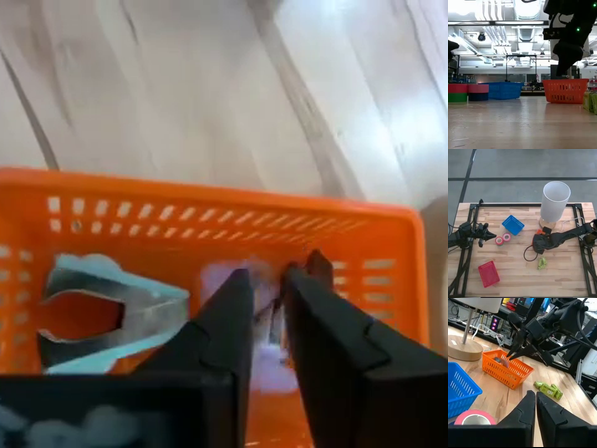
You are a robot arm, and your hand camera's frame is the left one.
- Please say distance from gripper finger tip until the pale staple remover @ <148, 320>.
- 65 mm.
